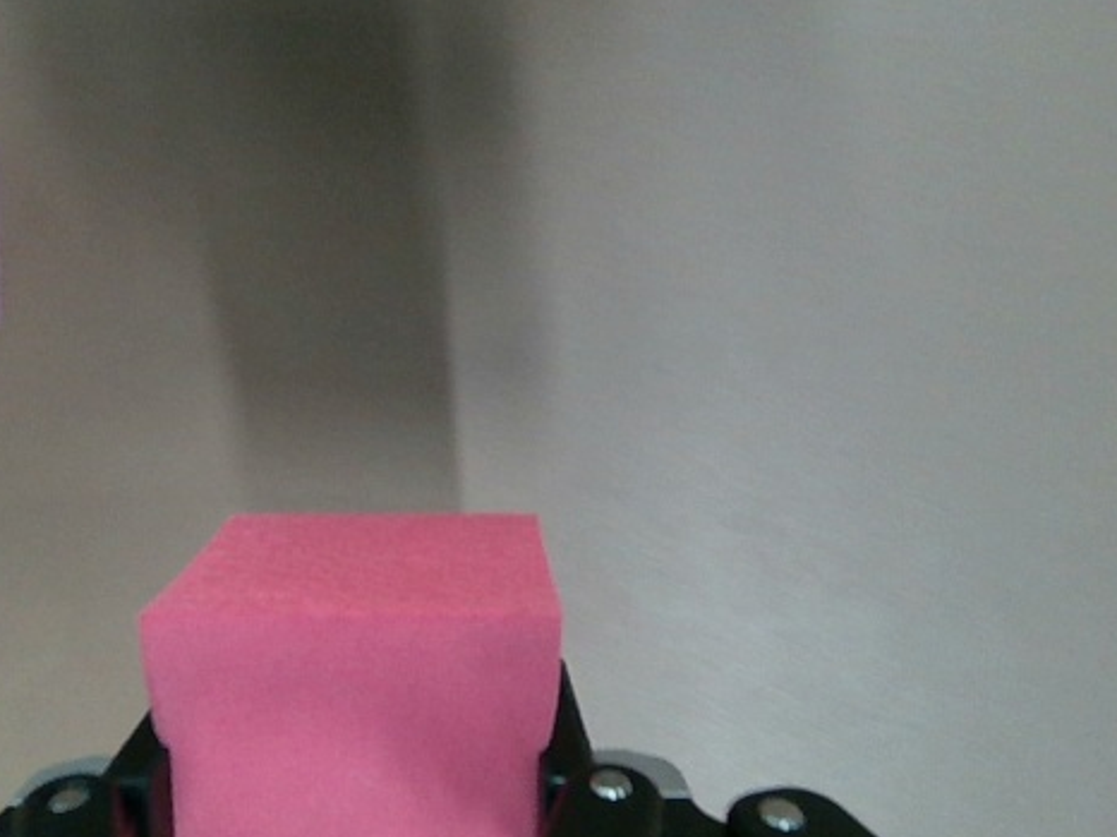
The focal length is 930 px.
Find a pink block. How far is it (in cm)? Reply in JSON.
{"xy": [355, 667], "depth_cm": 12.1}
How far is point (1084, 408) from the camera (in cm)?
25.8
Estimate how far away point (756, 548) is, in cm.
27.1
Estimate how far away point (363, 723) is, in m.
0.122
